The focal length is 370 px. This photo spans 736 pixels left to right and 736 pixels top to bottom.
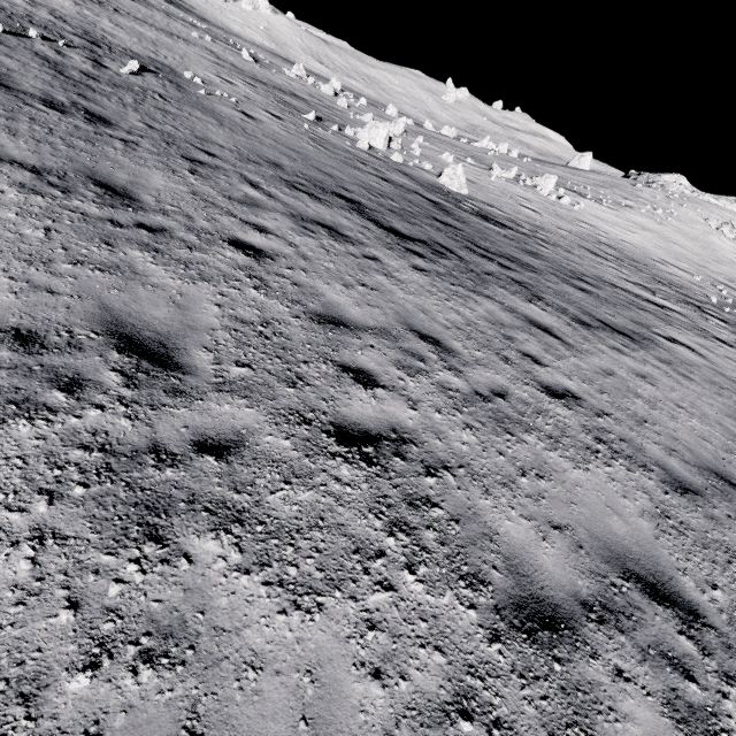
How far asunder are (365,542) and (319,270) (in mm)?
4805

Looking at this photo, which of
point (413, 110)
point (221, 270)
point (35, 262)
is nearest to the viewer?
point (35, 262)

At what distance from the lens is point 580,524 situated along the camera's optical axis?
13.4 feet

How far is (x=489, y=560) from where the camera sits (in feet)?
10.9

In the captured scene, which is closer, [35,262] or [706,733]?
[706,733]

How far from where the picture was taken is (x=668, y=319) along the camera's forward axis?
15.0 metres

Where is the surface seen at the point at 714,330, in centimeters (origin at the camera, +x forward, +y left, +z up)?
(1650, -1555, 168)

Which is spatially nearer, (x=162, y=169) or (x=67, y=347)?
(x=67, y=347)

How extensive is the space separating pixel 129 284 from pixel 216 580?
357cm

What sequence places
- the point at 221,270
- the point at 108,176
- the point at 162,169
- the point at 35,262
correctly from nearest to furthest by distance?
the point at 35,262 < the point at 221,270 < the point at 108,176 < the point at 162,169

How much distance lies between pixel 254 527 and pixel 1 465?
172 centimetres

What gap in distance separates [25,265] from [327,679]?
192 inches

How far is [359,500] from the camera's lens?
3281 mm

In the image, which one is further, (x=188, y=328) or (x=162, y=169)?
(x=162, y=169)

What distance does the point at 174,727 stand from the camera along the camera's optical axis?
6.14 ft

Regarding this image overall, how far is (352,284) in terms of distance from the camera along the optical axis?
21.7 feet

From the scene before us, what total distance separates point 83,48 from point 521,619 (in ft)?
65.9

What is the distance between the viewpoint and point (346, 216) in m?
9.59

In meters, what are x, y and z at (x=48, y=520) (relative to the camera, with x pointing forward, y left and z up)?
(2.33, 2.02, -0.97)

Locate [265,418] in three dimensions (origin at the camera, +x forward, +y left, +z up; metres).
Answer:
(3.60, 1.01, -0.49)

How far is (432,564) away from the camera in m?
3.08

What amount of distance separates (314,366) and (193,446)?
1.75 meters

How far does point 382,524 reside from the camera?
318 cm
